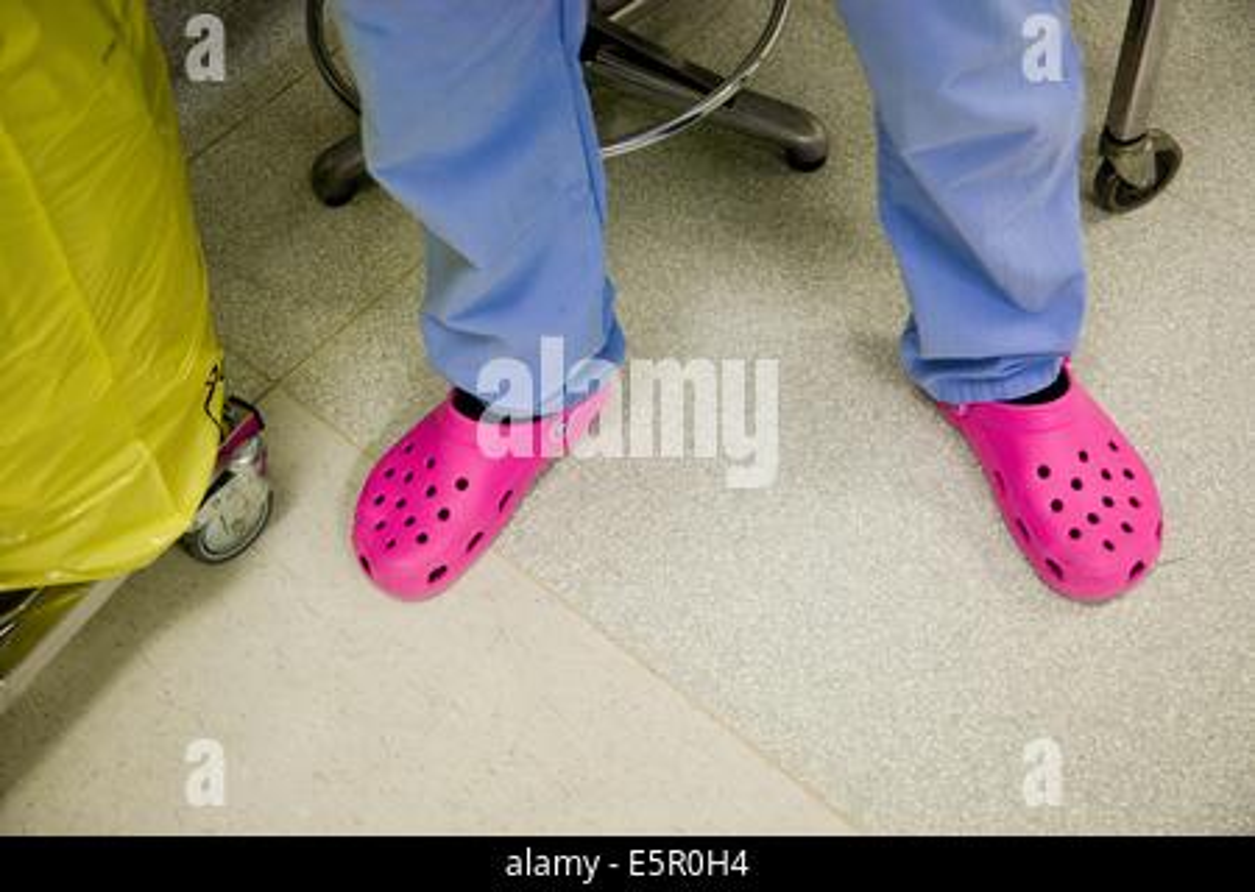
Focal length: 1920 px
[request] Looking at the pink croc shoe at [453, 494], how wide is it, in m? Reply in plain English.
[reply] The width across the pink croc shoe at [453, 494] works out to 0.11 m.
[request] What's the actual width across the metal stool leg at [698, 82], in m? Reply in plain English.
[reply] A grasp on the metal stool leg at [698, 82] requires a jaw opening of about 0.04 m.
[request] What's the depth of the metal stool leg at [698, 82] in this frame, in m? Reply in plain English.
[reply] From the lens, the metal stool leg at [698, 82] is about 1.78 m away.
